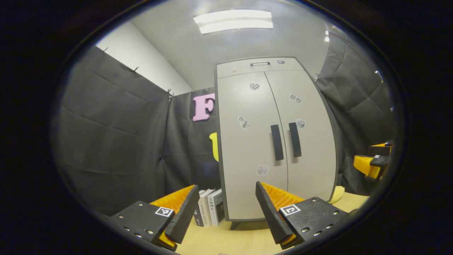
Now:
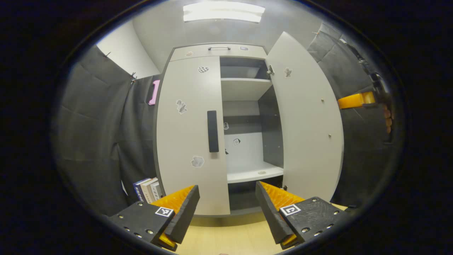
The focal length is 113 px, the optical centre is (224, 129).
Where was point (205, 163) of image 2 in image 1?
[269, 171]
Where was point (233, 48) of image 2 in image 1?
[272, 62]
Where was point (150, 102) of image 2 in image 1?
[194, 118]
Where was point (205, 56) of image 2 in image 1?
[251, 72]
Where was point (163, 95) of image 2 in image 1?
[222, 112]
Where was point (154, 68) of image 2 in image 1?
[186, 85]
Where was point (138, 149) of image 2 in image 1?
[185, 162]
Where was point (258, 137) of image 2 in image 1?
hidden
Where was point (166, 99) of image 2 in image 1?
[227, 116]
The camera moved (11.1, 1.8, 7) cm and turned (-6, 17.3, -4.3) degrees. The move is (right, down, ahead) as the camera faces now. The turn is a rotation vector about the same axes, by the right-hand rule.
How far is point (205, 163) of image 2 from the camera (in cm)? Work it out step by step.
Match in image 1: (269, 171)
Lens distortion: too large to triangulate
Depth by eye ≈ 39.3 cm
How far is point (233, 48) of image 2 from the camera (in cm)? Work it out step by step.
Match in image 1: (272, 62)
Lens distortion: too large to triangulate
Depth by eye ≈ 48.4 cm
